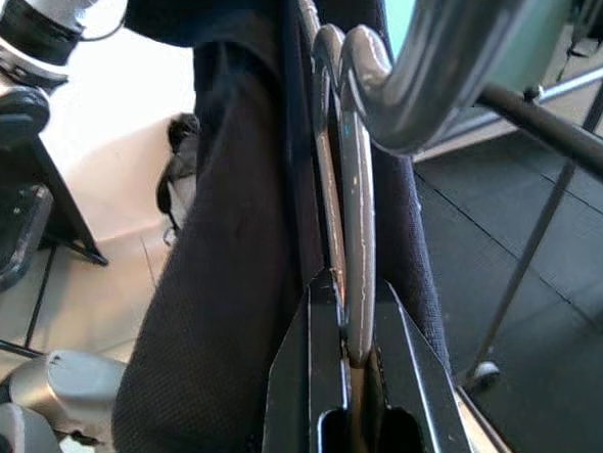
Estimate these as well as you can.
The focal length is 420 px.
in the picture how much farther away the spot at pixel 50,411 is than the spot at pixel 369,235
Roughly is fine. 12 in
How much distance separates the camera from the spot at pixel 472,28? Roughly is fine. 2 in
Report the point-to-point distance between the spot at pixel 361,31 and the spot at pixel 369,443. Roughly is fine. 3 in
